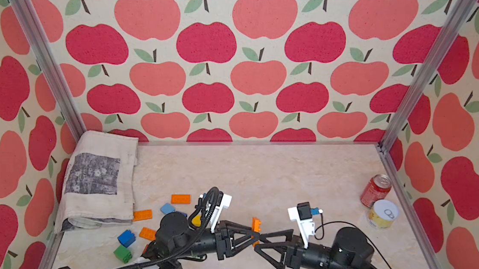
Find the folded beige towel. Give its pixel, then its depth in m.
(97, 190), 1.019 m
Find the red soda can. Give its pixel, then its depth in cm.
(377, 189), 96.8 cm
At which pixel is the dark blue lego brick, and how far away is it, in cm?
(126, 238), 95.2 cm
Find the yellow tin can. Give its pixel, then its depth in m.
(383, 213), 0.961 m
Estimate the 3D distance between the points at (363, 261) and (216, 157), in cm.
72.2
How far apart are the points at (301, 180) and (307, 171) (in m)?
0.048
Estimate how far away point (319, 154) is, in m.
1.212
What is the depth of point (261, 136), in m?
1.274
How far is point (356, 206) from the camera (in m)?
1.054
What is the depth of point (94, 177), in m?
1.056
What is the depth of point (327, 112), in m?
1.173
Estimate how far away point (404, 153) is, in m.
1.155
